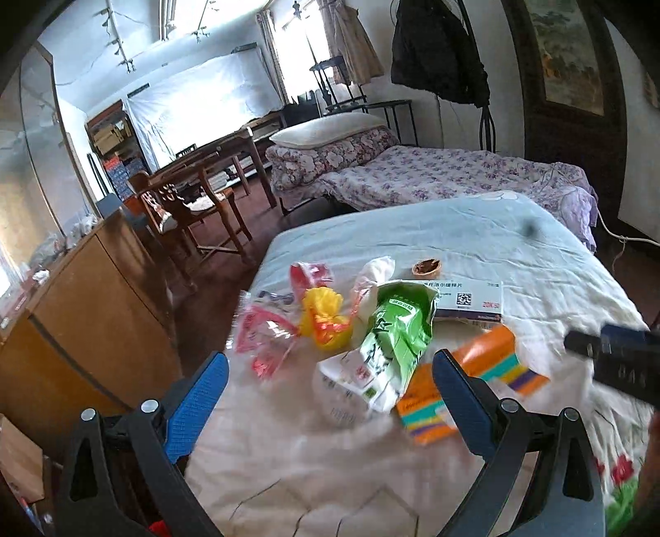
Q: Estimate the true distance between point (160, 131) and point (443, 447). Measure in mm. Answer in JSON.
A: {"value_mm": 3601}
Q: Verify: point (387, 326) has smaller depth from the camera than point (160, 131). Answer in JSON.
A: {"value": true}
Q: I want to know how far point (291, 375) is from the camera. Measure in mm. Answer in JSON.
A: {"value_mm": 211}
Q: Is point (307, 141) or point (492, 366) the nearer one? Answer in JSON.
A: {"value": "point (492, 366)"}
